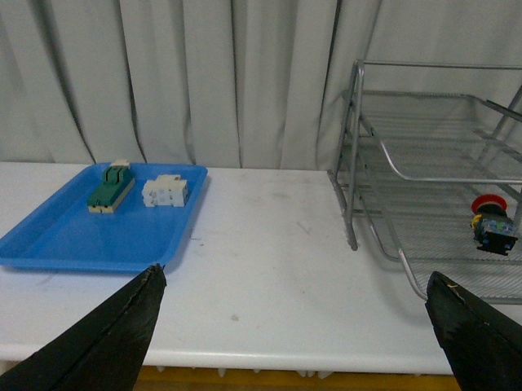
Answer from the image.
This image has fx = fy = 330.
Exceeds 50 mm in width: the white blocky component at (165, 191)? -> yes
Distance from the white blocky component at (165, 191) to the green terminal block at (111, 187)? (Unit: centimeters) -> approx. 11.0 cm
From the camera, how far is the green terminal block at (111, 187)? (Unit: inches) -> approx. 24.0 in
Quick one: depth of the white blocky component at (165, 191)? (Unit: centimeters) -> approx. 58.8 cm
